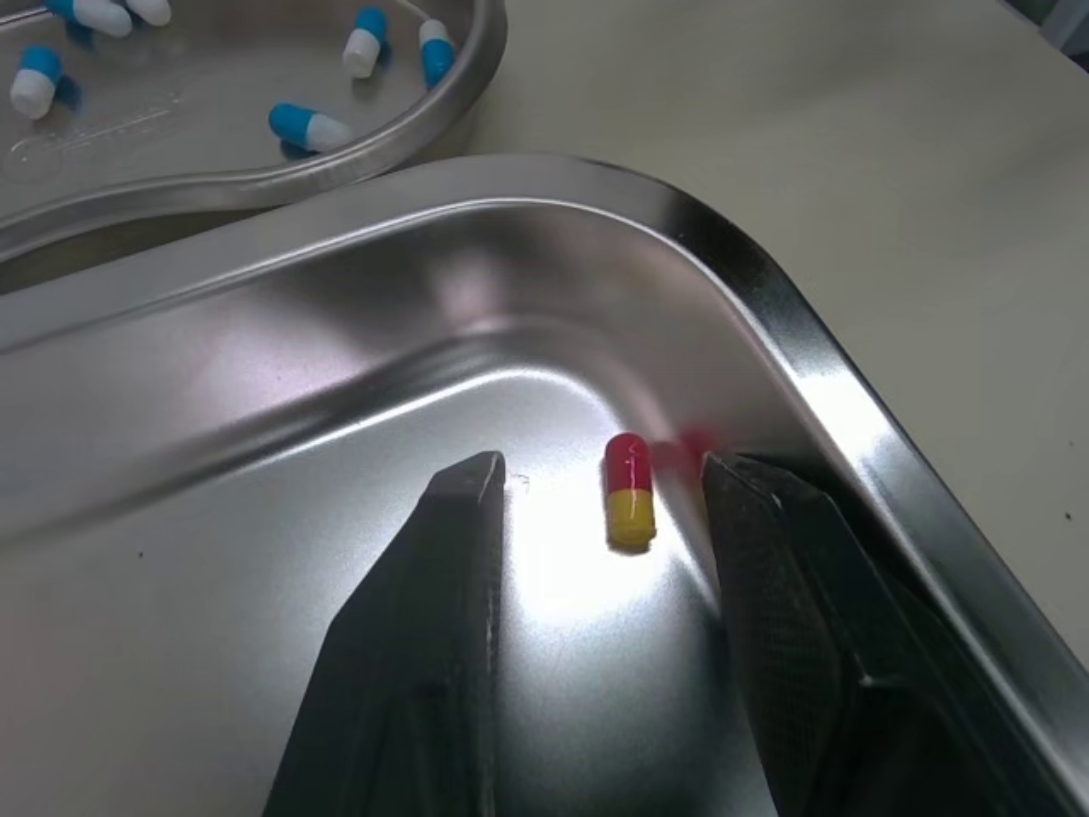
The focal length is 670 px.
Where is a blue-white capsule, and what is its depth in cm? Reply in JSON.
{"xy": [308, 128], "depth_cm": 15.8}
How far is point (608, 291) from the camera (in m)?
0.113
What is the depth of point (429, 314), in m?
0.116
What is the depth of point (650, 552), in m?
0.109
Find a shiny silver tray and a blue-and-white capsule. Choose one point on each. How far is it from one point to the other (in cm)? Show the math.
Shiny silver tray: at (235, 400), depth ≈ 11.3 cm
Blue-and-white capsule: at (39, 67), depth ≈ 17.3 cm
Difference in the image plane ≈ 11.9 cm
Depth difference = 17.3 − 11.3 = 6.0 cm
Distance = √(difference in the image plane² + depth difference²) = √(11.9² + 6.0²) = 13.3 cm
